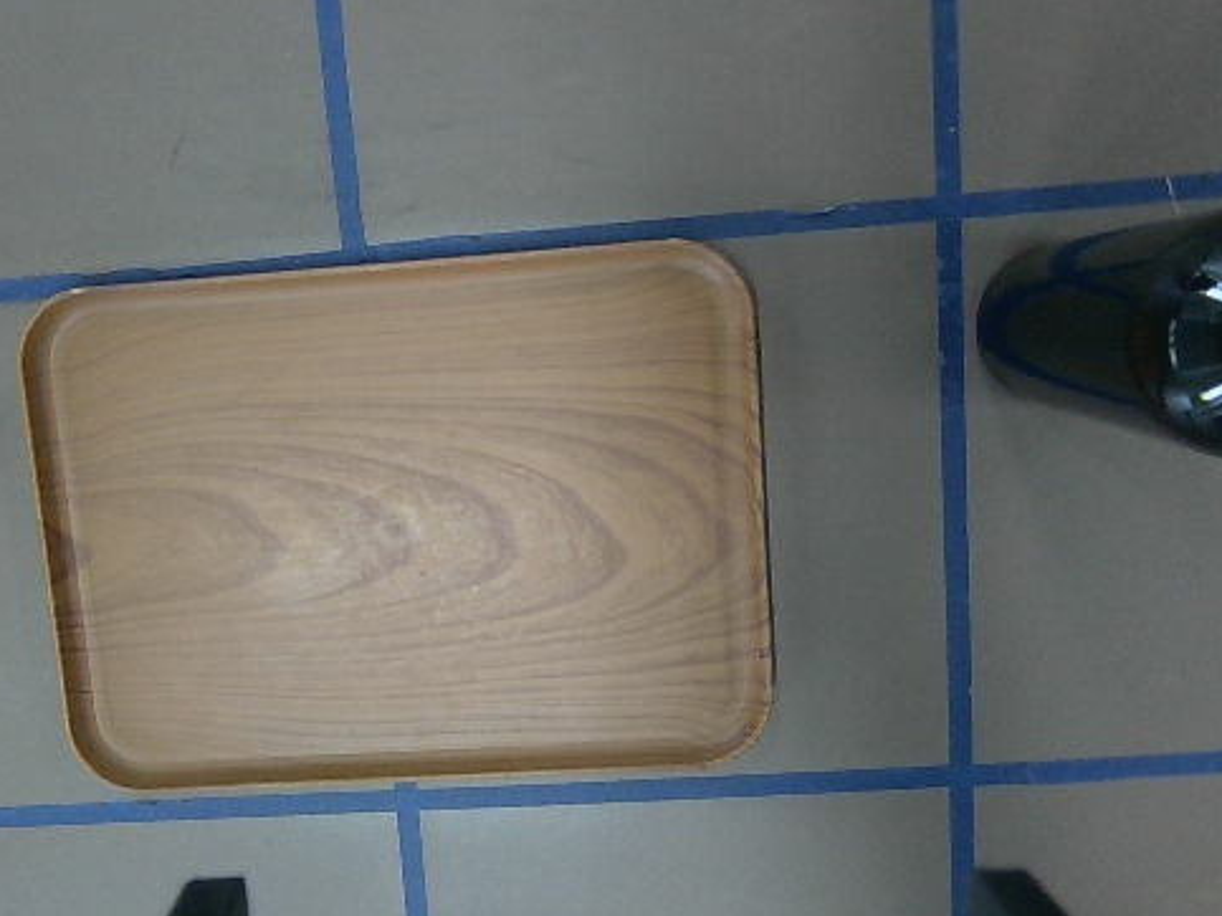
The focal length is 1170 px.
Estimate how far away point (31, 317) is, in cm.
49.9
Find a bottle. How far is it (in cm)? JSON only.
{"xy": [1187, 325], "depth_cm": 32.1}
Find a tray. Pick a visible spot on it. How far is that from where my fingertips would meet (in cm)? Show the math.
Where the fingertips would meet: pixel (598, 902), depth ≈ 16.0 cm
Tray: pixel (401, 519), depth ≈ 50.6 cm
Forward = object depth − fingertip depth = 50.6 − 16.0 = 34.6 cm
Right of the fingertips ≈ -6.0 cm
Down from the fingertips ≈ -3.9 cm
Straight-line distance = √(forward² + right² + down²) = √(34.6² + (-6.0)² + (-3.9)²) = 35.3 cm
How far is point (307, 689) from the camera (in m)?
0.521
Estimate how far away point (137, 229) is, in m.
0.497
